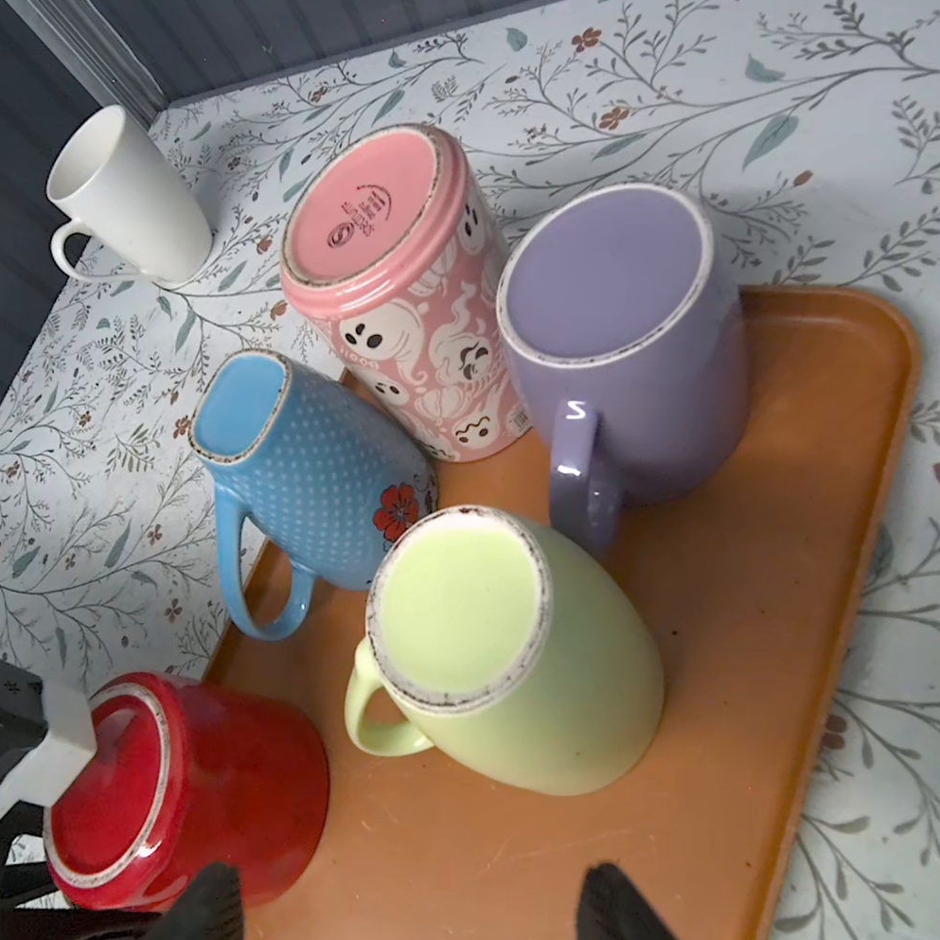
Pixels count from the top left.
> From which side of the photo should a sideways-moving cover start so that the pink mug at 396,250 stays visible longer than the purple mug at 623,328, right or left?
Right
> In Hebrew reading order, which of the red mug at 200,787 or the purple mug at 623,328 would be read last?
The red mug
> Does hugging the right side of the frame give less or more clearance from the red mug at 200,787 than hugging the left side?
More
